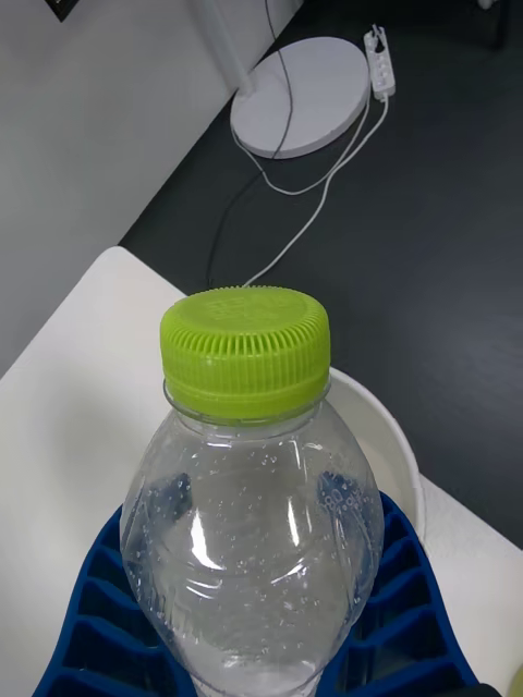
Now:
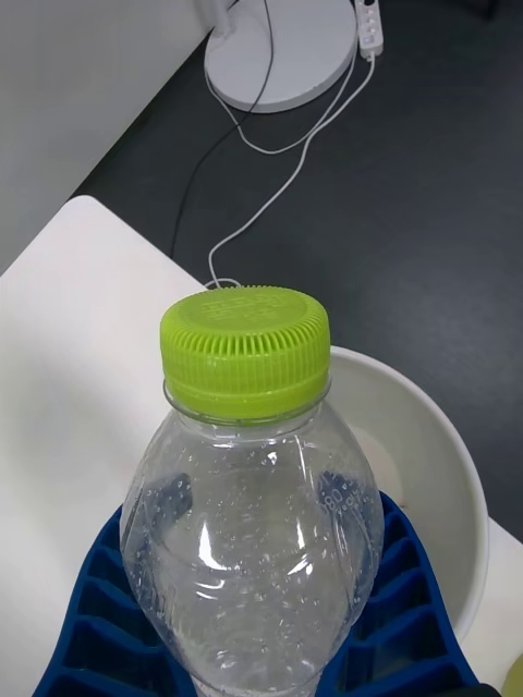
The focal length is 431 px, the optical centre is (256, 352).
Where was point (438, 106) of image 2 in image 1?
[452, 135]
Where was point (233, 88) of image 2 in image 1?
[257, 139]
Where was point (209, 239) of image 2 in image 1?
[240, 277]
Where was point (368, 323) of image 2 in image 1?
[395, 348]
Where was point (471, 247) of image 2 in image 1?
[495, 267]
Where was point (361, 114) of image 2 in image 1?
[377, 151]
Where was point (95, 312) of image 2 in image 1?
[124, 347]
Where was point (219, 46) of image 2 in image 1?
[243, 103]
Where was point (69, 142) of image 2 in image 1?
[112, 200]
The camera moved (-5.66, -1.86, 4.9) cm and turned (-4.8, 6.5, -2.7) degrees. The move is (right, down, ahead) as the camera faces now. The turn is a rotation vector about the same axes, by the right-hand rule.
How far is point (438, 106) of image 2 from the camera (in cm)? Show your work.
In image 1: (452, 135)
Lens distortion: small
Without the rotation = (452, 135) rotated by (4.8, -6.5, 2.7) degrees = (414, 108)
Disparity in x = 414 - 438 = -24 px
Pixels from centre = 414 - 256 = 158 px
Depth = (focal length * move right - pixels from centre * move ahead) / disparity = (431 * (-5.66) - 158 * 4.9) / (-24) = (-2439.46 - 774.2) / (-24) = -3213.66 / (-24) = 133.9 cm
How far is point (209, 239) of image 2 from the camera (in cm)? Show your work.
In image 1: (240, 277)
Lens distortion: small
Without the rotation = (240, 277) rotated by (4.8, -6.5, 2.7) degrees = (194, 236)
Disparity in x = 194 - 209 = -15 px
Pixels from centre = 194 - 256 = -62 px
Depth = (focal length * move right - pixels from centre * move ahead) / disparity = (431 * (-5.66) - (-62) * 4.9) / (-15) = (-2439.46 - (-303.8)) / (-15) = -2135.66 / (-15) = 142.4 cm
